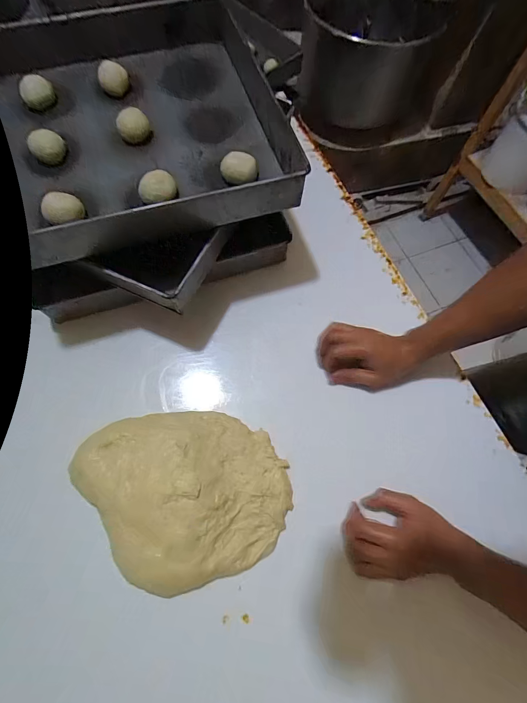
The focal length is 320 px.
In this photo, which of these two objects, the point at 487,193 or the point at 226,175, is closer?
the point at 226,175

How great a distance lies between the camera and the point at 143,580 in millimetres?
373

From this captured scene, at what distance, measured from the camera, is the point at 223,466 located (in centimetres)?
42.6

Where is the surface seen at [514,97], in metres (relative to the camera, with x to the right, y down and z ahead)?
(0.921, -0.931, 1.181)

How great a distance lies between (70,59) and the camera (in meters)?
0.539

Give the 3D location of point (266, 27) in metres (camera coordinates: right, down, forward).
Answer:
(0.008, -0.945, 0.938)

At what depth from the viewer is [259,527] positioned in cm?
41.6

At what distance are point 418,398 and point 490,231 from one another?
1.570 m

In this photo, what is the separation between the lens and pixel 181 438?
42.6 cm

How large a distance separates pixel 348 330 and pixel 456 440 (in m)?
0.268

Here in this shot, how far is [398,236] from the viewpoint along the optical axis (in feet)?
5.230

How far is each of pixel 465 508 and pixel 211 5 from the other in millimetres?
911

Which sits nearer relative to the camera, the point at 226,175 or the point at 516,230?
the point at 226,175

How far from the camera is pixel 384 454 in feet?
1.925

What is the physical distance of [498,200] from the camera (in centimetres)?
125.4

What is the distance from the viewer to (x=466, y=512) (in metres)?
0.501

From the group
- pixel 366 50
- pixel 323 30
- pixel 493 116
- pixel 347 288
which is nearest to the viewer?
pixel 347 288

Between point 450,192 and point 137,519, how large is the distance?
77.23 inches

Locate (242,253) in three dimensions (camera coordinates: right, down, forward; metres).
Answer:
(-0.033, -0.155, 0.508)

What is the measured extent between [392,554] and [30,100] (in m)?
0.801

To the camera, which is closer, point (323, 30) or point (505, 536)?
point (505, 536)

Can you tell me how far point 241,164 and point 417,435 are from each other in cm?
52.4

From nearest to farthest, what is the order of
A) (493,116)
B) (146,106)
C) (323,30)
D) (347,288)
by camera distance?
(146,106)
(347,288)
(323,30)
(493,116)
